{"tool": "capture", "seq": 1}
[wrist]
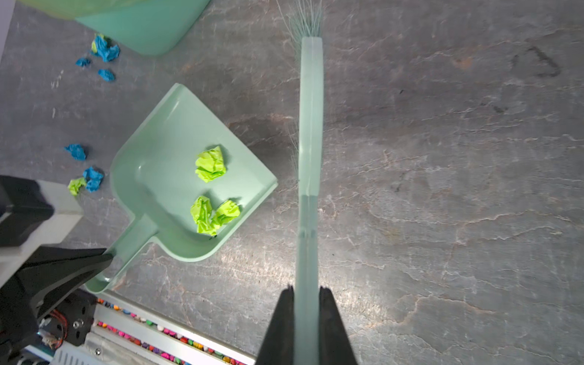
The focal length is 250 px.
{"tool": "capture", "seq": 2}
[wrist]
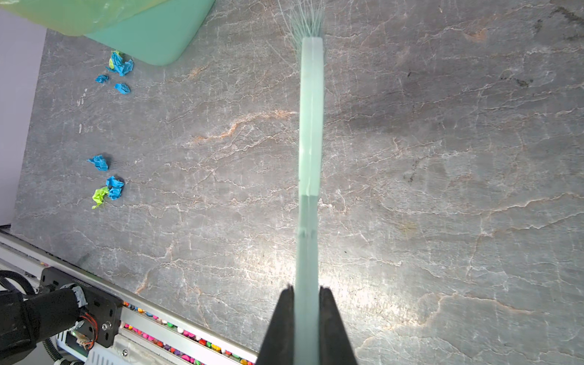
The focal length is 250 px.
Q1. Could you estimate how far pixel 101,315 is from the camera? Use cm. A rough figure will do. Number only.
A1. 44

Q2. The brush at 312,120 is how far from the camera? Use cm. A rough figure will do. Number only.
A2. 10

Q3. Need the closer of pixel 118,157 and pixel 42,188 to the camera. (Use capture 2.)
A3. pixel 118,157

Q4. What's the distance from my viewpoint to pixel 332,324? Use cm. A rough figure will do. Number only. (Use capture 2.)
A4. 8

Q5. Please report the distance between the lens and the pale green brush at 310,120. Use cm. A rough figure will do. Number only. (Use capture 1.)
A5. 10

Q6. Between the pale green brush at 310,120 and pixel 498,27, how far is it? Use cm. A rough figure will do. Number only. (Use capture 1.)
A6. 33

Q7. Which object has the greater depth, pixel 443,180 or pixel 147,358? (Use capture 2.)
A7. pixel 147,358

